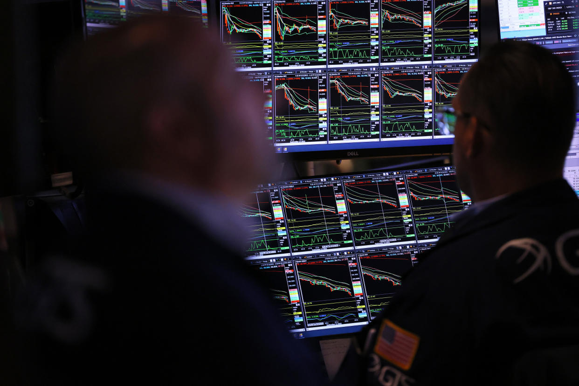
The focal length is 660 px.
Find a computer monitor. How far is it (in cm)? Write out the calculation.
Pixel: (346, 241)
Endpoints: (264, 280), (458, 189)
Size in pixels = √((458 - 264)² + (280 - 189)²) = 214 px
Actual size ≈ 36.0 cm
Depth = focal length × actual size / size in pixels = 660 × 36.0 / 214 = 111.0 cm
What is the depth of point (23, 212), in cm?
101.8
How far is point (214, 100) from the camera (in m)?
0.61
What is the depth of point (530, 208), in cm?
79.4
